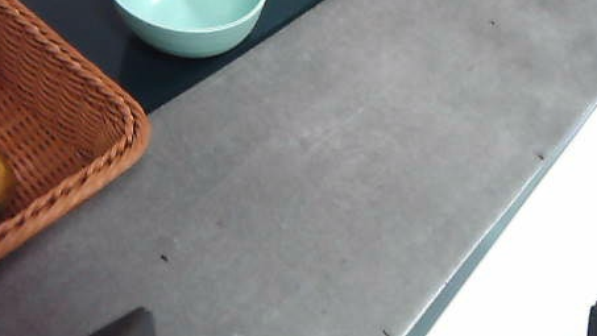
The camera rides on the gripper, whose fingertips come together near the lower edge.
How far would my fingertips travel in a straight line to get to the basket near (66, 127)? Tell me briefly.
About 36.4 centimetres straight-line.
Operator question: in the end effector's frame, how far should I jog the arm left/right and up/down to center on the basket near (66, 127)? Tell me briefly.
Go 21.1 centimetres to the left and 4.1 centimetres down.
